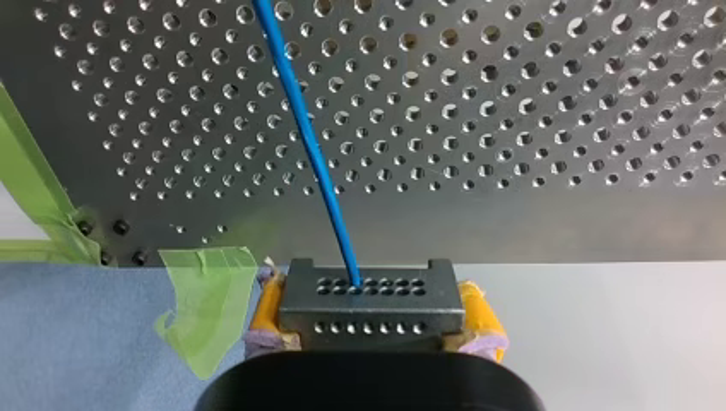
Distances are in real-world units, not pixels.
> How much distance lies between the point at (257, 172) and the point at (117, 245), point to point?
13.8 cm
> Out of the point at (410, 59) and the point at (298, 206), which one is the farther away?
The point at (298, 206)
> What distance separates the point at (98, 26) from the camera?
27.2 cm
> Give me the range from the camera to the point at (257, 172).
32.3 cm
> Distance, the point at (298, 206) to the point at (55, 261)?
22.1 cm
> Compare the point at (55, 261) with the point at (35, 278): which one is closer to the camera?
The point at (55, 261)
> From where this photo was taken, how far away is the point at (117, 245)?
38.0 cm
